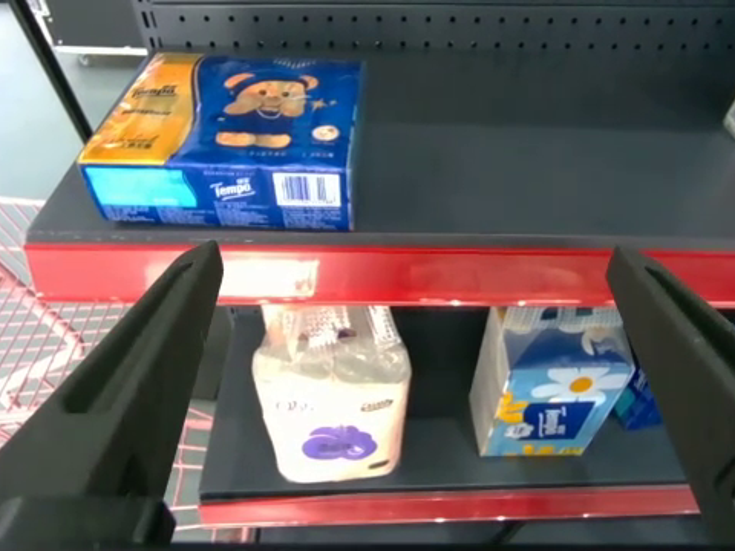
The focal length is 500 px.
pixel of the wrapped tissue pack - <336, 414>
point-to-point distance pixel <483, 129>–pixel <351, 325> - 0.252 m
blue tissue box pixel - <550, 389>
